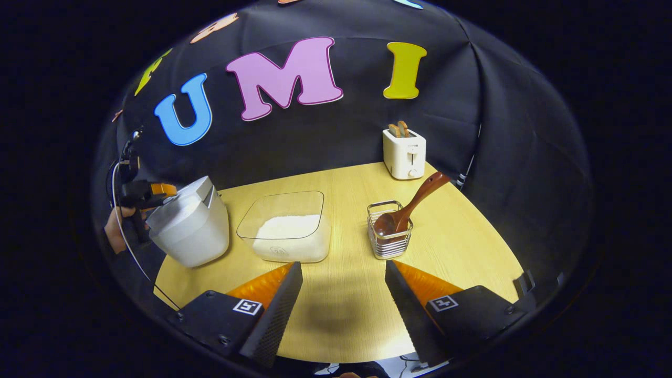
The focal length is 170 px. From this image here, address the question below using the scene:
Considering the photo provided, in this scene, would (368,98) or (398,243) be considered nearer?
(398,243)

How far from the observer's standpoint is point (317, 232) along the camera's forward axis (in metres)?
0.31

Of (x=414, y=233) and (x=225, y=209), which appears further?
(x=225, y=209)

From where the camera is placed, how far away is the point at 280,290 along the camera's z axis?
93 millimetres

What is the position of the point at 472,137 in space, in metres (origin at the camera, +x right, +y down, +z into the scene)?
(0.636, -0.301, 0.555)

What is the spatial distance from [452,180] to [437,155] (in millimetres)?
192

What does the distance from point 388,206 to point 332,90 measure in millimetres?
449

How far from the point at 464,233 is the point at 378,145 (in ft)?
1.69

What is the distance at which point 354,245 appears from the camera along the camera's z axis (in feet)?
1.29

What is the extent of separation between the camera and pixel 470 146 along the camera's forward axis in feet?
1.92

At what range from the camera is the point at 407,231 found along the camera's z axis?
0.28m

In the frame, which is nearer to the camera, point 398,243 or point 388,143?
point 398,243

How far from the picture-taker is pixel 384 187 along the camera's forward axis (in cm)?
57.8

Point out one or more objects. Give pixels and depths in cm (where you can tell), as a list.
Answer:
- round table [346,294]: 28.8 cm
- smooth white plastic rice cooker [189,225]
- shiny silver wire chopstick holder [389,243]
- glossy reddish-brown wooden spoon [415,202]: 27.8 cm
- clear plastic box [286,228]

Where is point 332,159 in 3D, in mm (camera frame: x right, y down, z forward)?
(-19, -167, 690)

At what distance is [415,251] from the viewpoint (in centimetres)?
34.4

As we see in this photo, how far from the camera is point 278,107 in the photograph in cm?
47.5

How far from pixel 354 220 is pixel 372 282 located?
0.688ft
